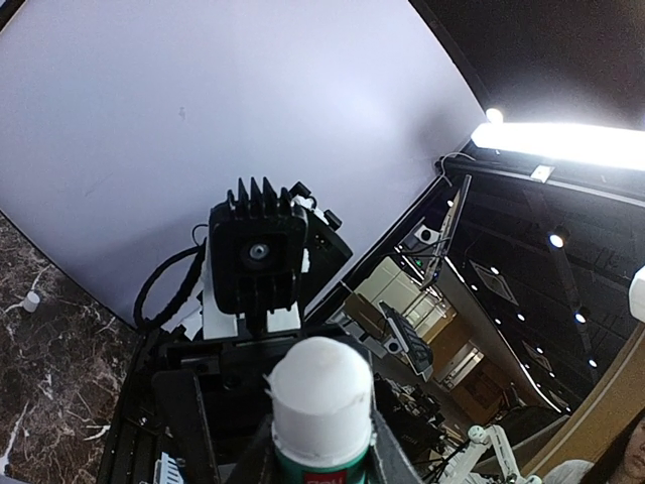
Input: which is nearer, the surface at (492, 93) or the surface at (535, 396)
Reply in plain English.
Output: For the surface at (492, 93) versus the surface at (535, 396), closer to the camera is the surface at (492, 93).
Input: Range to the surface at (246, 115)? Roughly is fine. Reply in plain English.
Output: The depth of the surface at (246, 115) is 64 centimeters.
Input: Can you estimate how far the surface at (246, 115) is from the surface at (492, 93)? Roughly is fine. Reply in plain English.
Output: The straight-line distance between the surface at (492, 93) and the surface at (246, 115) is 245 centimeters.
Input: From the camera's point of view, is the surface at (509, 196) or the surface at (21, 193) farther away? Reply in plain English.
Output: Of the surface at (21, 193) and the surface at (509, 196), the camera is farther from the surface at (509, 196).
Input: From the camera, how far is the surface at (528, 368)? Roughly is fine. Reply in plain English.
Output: The camera sees the surface at (528, 368) at a depth of 503 centimeters.
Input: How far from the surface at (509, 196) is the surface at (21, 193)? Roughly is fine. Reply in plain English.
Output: Between the surface at (21, 193) and the surface at (509, 196), the distance is 399 centimeters.
